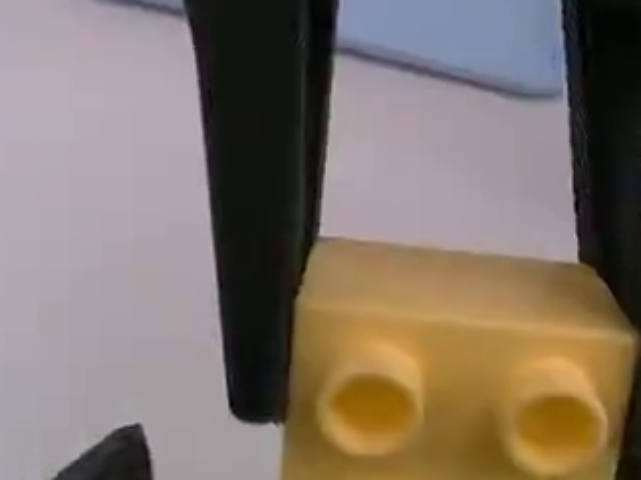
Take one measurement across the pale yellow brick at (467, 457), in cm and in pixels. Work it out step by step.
Real size: about 3.1 cm
Opposite edges: (284, 440), (614, 471)
Size in pixels = sqrt((614 - 284)^2 + (471 - 440)^2) = 331 px
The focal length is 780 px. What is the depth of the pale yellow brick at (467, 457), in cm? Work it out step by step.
Depth = focal length * real size / size in pixels = 780 * 3.1 / 331 = 7.3 cm
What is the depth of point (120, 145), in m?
0.440
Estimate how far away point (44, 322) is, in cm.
35.2
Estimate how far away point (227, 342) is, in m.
0.072
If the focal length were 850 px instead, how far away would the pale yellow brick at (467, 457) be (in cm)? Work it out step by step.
Depth = focal length * real size / size in pixels = 850 * 3.1 / 331 = 8.0 cm
